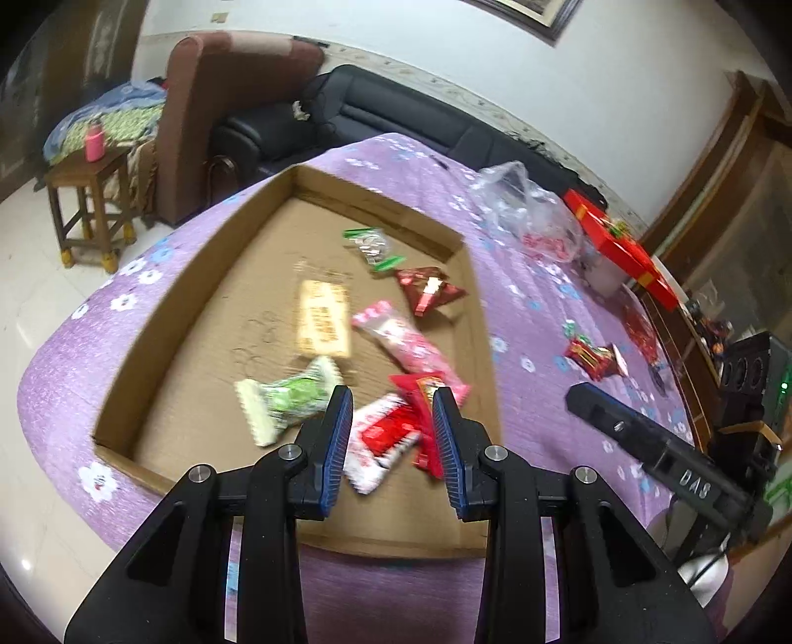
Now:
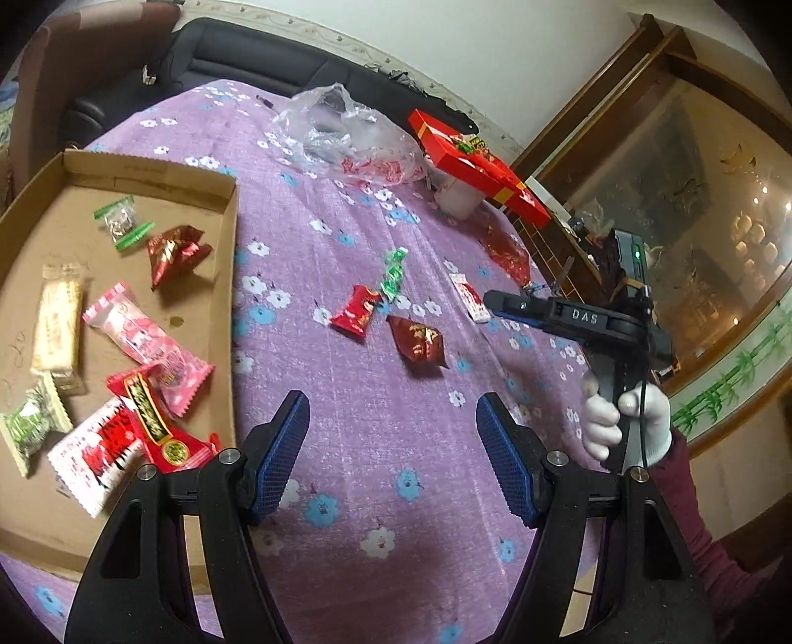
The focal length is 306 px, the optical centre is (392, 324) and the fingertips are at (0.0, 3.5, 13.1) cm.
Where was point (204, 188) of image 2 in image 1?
[435, 238]
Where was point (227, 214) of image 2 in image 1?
[454, 265]
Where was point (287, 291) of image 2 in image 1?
[504, 340]
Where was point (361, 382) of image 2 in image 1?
[551, 420]
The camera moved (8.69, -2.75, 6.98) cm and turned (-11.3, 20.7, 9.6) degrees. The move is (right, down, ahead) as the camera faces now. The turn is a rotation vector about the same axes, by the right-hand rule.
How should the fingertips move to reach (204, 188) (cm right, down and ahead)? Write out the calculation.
Same point in image 1: (435, 238)
Lens distortion: too large to triangulate
Depth by eye ≈ 22.4 cm
Right of the camera ≈ -17.4 cm
Down from the camera ≈ -12.5 cm
From the fingertips = (right, down, depth) − fingertips = (-17.4, -12.5, 22.4) − (0.0, 3.5, 13.1) = (-17.4, -16.0, 9.3) cm
Between the fingers? no
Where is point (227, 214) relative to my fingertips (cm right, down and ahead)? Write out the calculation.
Same point in image 1: (454, 265)
Lens distortion: too large to triangulate
Depth by eye ≈ 23.3 cm
Right of the camera ≈ -14.7 cm
Down from the camera ≈ -9.8 cm
From the fingertips = (right, down, depth) − fingertips = (-14.7, -9.8, 23.3) − (0.0, 3.5, 13.1) = (-14.7, -13.3, 10.2) cm
Between the fingers? no
